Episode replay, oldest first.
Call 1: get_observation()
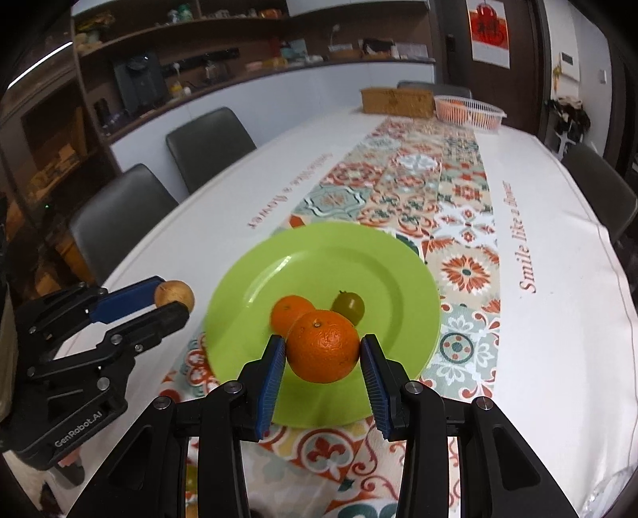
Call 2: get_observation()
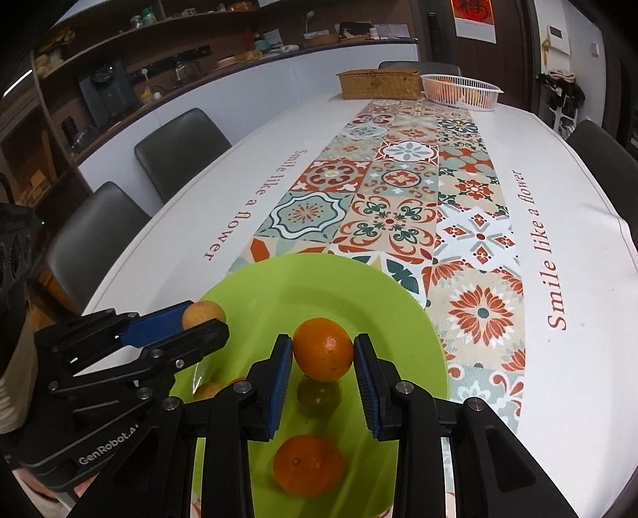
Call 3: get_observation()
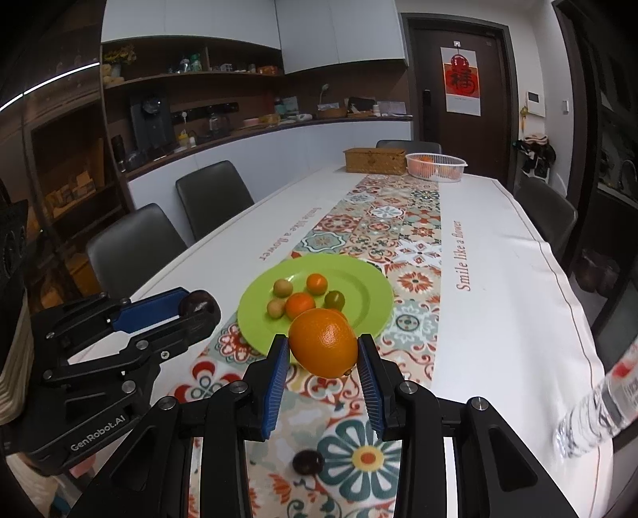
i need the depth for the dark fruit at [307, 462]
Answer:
16.3 centimeters
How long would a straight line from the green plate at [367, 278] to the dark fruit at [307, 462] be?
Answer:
26.6 centimeters
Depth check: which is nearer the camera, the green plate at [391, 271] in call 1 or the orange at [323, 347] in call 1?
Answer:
the orange
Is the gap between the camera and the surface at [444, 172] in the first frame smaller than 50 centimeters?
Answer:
yes
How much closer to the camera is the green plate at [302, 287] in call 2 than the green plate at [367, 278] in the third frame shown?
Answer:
16.6 centimeters
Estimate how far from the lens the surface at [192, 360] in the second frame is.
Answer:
10.8 centimeters
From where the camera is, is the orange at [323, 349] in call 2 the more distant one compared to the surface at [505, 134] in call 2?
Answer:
no
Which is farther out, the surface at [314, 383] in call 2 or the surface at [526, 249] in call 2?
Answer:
the surface at [526, 249] in call 2
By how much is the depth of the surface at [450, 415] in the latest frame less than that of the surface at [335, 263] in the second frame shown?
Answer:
13.7 centimeters
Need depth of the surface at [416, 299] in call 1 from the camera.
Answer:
20.4 centimeters
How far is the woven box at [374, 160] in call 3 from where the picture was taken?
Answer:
92.4 centimeters
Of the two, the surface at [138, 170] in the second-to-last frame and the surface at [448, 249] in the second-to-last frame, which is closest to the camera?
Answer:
the surface at [448, 249] in the second-to-last frame
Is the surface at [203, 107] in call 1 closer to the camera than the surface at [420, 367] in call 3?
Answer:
no
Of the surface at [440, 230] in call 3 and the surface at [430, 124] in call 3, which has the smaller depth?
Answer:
the surface at [440, 230] in call 3
